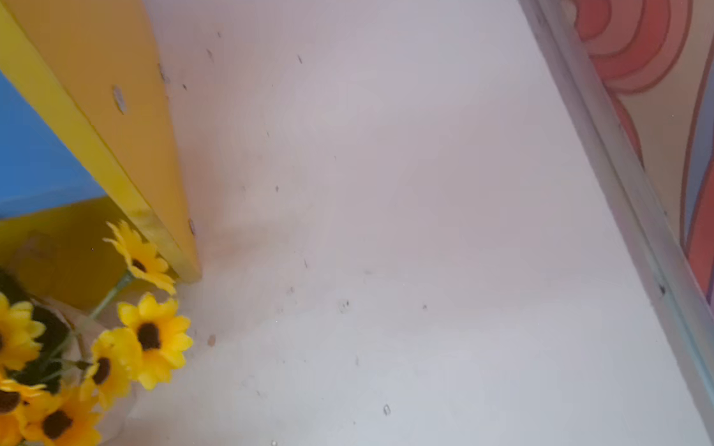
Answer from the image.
Q: Which is farther out, pixel (x=628, y=12) or pixel (x=404, y=316)?
A: pixel (x=628, y=12)
Q: I'm wondering how far pixel (x=521, y=369) is from the bare tabletop @ (x=386, y=232). Measure in centimeters. A rough figure will do.
A: 13 cm
Q: For the log: distance between pixel (x=404, y=316) and pixel (x=282, y=252) (centimeters)? A rough figure will do.
A: 10 cm
Q: what depth is the bare tabletop @ (x=386, y=232) at
Measure in centimeters. A rough figure will do.
A: 33 cm
Q: How far off is pixel (x=282, y=252) from whoever took this picture (centimeters)? A rough figure will do.
A: 31 cm
Q: Measure the straight-line distance from pixel (x=628, y=12) to pixel (x=669, y=249). Measure in centimeters. A rough figure will do.
A: 19 cm
